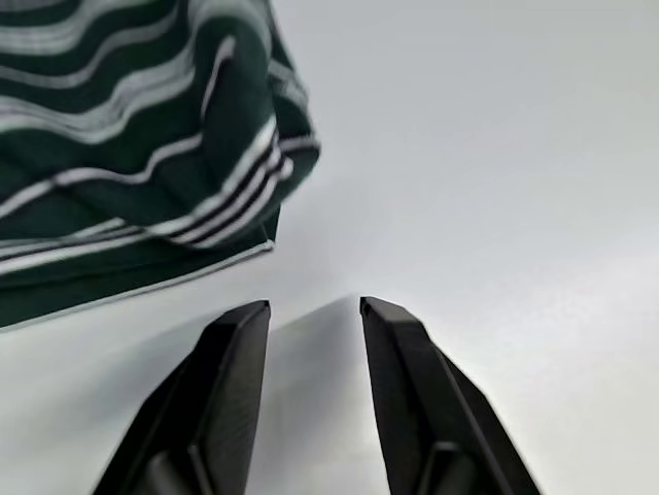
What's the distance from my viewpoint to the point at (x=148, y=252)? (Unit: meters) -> The camera is separated from the point at (x=148, y=252) by 0.12 m.
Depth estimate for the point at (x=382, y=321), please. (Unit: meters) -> The z-distance from the camera to the point at (x=382, y=321) is 0.08 m.
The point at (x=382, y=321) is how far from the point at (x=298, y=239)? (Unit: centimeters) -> In the real scene, the point at (x=298, y=239) and the point at (x=382, y=321) are separated by 6 cm, point to point.
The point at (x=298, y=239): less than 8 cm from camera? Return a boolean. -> false
